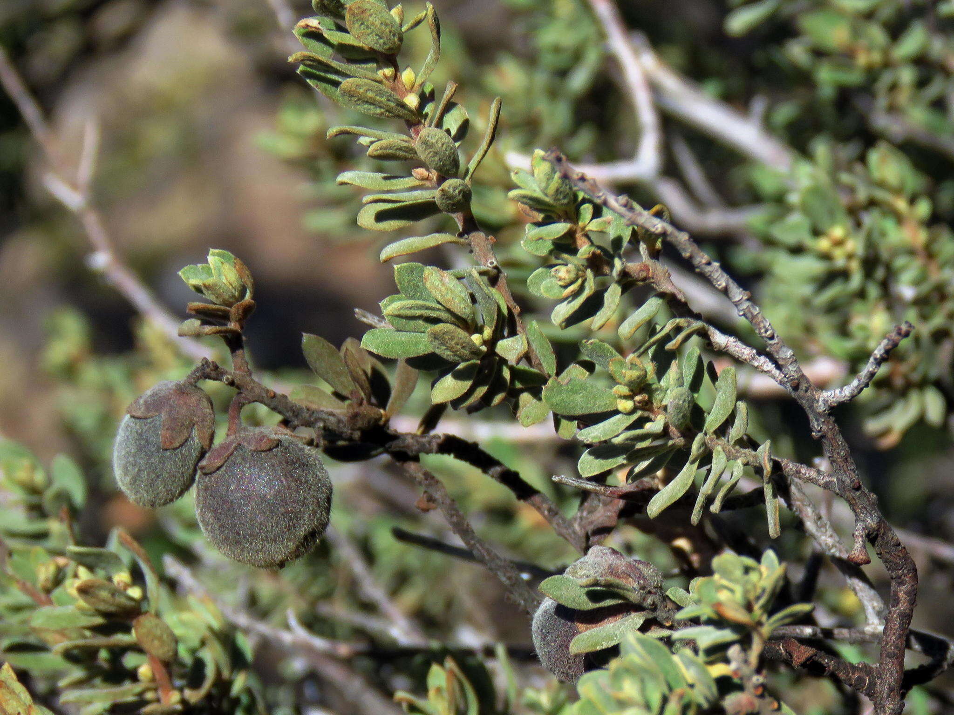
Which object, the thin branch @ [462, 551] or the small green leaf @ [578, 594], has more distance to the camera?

The thin branch.

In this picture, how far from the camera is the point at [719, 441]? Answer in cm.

16 centimetres.

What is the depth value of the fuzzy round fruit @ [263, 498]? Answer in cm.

16 centimetres.

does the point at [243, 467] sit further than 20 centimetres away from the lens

No.

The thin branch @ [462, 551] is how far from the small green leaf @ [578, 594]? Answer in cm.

4 centimetres.

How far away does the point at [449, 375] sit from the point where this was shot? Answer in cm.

17 centimetres.

